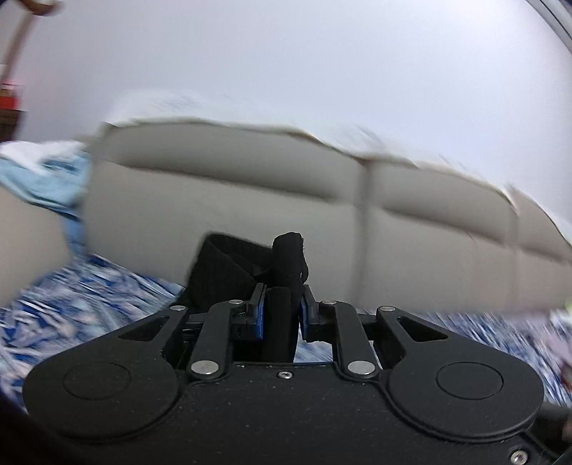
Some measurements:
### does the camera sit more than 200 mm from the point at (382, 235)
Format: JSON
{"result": true}

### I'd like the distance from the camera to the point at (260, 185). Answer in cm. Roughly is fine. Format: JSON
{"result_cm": 57}

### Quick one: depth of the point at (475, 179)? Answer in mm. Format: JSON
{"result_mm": 644}

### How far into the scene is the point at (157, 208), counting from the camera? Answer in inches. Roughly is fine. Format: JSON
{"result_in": 20}

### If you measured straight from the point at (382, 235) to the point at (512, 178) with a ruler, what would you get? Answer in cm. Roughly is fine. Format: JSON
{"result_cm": 68}

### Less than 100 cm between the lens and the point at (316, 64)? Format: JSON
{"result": true}

